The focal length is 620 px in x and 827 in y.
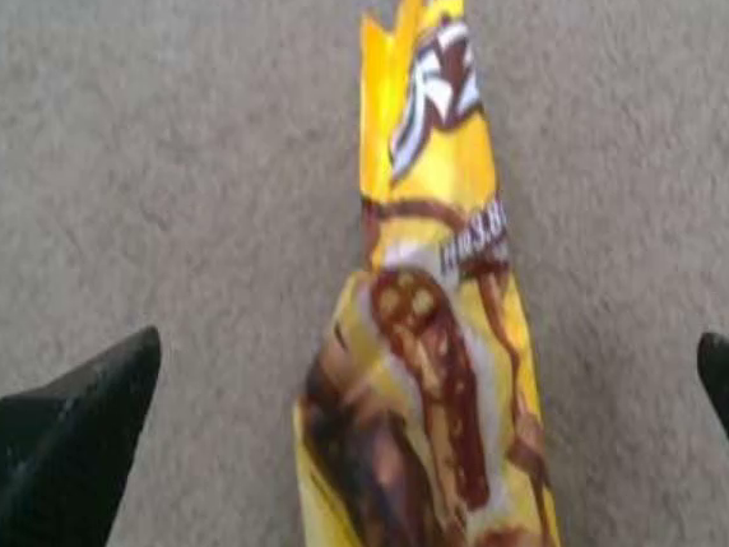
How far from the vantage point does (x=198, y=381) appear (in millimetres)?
176

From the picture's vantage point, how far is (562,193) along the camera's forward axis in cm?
18.7

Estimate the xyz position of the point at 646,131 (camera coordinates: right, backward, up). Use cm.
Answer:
(8.7, -19.2, 3.3)

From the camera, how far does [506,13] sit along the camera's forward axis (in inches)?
8.26

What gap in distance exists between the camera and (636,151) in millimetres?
190

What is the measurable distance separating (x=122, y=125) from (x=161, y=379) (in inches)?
2.68

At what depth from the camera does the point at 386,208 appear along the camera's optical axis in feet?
0.460

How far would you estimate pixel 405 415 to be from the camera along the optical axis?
0.421 feet

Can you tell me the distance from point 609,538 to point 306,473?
80 mm

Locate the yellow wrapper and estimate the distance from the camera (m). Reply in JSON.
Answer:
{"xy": [436, 437], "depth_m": 0.130}

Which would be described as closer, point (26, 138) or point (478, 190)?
point (478, 190)

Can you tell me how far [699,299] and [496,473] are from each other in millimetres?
78

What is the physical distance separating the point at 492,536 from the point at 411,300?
0.044 metres

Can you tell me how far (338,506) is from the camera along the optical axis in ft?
0.420

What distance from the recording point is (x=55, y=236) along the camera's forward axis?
7.61 inches

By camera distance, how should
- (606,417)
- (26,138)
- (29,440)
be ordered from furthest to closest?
(26,138) > (606,417) > (29,440)

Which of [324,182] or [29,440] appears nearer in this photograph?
[29,440]

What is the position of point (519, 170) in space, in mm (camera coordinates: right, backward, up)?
(47, -190, 23)
